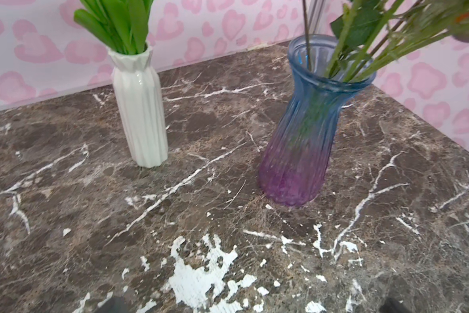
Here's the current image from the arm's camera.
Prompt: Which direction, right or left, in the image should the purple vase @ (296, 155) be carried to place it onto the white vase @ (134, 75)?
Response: Left

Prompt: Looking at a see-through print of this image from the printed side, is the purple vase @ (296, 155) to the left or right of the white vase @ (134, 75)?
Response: Right

